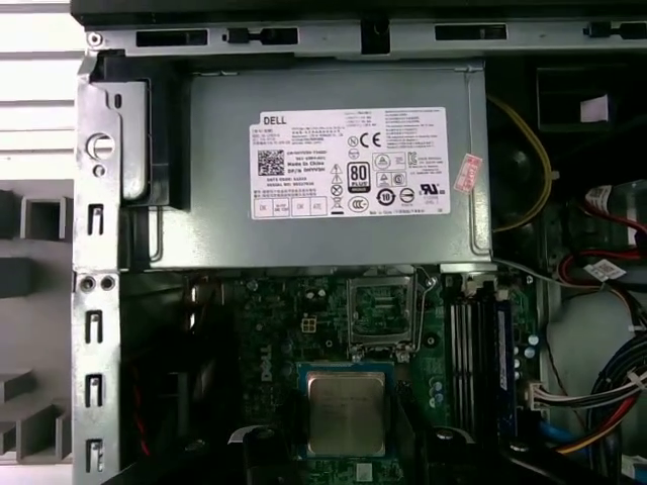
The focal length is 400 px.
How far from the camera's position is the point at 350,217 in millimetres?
156

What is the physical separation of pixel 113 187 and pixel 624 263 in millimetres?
263

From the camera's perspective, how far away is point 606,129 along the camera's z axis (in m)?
0.160

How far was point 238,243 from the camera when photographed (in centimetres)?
15.5

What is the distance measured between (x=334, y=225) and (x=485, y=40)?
0.296ft

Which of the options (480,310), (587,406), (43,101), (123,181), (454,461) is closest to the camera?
(454,461)

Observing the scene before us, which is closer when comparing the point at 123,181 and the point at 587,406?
the point at 123,181

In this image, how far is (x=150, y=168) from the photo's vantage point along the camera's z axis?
0.146 m

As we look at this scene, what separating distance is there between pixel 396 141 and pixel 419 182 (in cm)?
1.8

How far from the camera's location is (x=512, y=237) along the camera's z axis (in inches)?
12.13

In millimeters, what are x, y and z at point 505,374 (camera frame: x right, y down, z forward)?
(124, 86, 270)

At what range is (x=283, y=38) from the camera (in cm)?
14.8

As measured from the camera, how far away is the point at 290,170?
6.16 inches

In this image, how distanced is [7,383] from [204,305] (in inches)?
6.24

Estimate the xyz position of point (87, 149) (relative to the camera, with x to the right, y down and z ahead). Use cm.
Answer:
(-8.5, -3.6, 14.3)

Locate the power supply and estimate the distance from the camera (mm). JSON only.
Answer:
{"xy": [334, 163], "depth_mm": 157}

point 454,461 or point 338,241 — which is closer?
point 454,461

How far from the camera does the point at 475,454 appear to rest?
0.102 m
